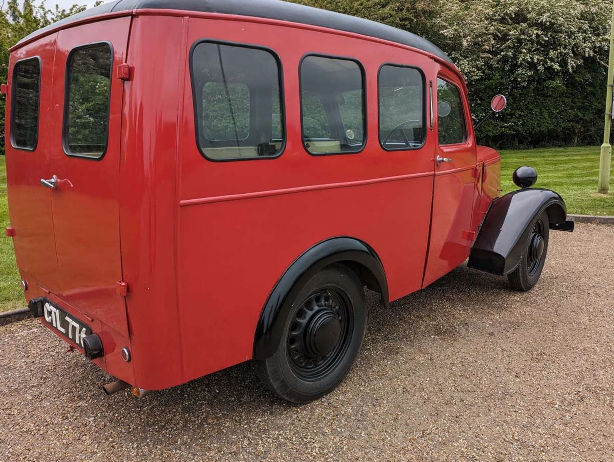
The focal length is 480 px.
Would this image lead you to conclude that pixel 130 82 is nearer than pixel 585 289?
Yes

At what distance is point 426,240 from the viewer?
3.58 m

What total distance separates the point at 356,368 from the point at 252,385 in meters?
0.74

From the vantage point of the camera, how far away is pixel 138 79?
2.05m

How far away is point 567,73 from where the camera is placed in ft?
54.5

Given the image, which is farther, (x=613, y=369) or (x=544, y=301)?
(x=544, y=301)

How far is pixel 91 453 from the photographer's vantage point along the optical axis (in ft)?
8.25

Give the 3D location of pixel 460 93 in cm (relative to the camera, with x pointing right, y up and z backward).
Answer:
(133, 118, -407)

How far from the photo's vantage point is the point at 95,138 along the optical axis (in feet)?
7.55

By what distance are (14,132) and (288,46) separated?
189 cm

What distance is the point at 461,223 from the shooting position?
13.2ft

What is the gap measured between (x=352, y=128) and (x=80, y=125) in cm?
151

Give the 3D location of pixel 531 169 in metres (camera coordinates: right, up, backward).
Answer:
(2.35, 0.65, -4.92)

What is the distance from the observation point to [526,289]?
4.65 meters

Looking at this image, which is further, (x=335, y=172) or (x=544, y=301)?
(x=544, y=301)

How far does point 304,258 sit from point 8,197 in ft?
6.91

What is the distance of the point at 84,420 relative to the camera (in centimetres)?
279

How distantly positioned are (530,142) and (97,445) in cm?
1858

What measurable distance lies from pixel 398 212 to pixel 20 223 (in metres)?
2.45

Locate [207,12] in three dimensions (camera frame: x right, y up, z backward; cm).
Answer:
(-45, 99, -217)

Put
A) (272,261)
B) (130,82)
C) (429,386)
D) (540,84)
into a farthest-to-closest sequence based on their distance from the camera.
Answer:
1. (540,84)
2. (429,386)
3. (272,261)
4. (130,82)

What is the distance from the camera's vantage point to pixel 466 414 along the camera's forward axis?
278 centimetres

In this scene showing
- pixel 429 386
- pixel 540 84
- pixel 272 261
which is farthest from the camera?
pixel 540 84
